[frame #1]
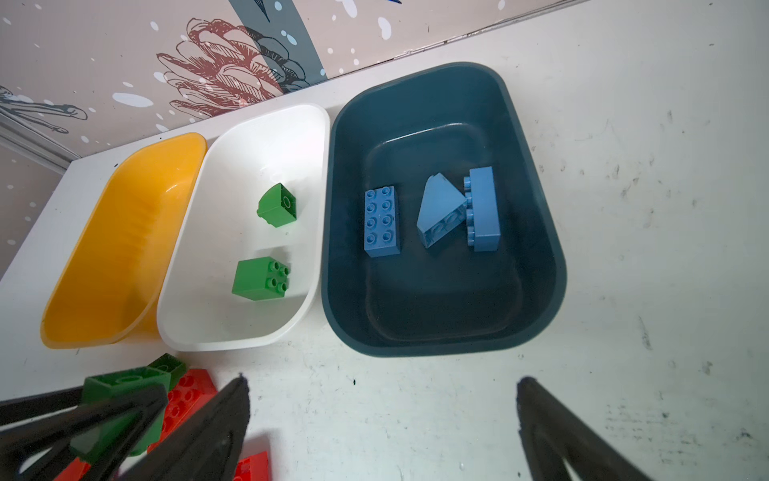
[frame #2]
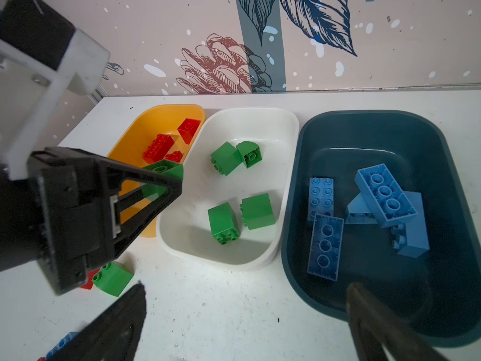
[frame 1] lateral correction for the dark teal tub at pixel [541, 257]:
Right
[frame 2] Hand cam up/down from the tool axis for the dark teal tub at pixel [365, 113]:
Up
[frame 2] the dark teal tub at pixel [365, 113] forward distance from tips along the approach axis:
225 mm
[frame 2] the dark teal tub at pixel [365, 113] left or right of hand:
Right
